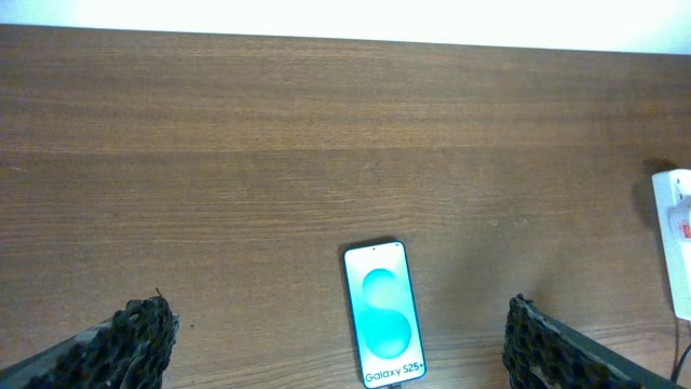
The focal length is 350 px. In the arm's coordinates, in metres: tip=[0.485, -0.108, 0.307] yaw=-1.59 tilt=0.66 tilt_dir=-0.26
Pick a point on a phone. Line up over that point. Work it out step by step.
Phone: pixel (378, 275)
Going straight down, the gripper lands at: (293, 274)
Gap right in the picture ~ 0.097 m
Gap up in the picture ~ 0.000 m
Picture right, in the arm's axes = (cos(yaw), sin(yaw)) = (cos(-1.59), sin(-1.59)) = (-0.019, -1.000)
Picture up, in the arm's axes = (-sin(yaw), cos(yaw)) = (1.000, -0.019)
Move = gap right * picture right + gap up * picture up = 0.097 * (-0.019, -1.000) + 0.000 * (1.000, -0.019) = (-0.002, -0.097) m
Target = tip + move = (0.485, -0.108) + (-0.002, -0.097) = (0.483, -0.205) m
Length of the move = sqrt((-0.002)**2 + (-0.097)**2) = 0.097 m
Lined up already (within 0.02 m)? 0.097 >= 0.02, so no
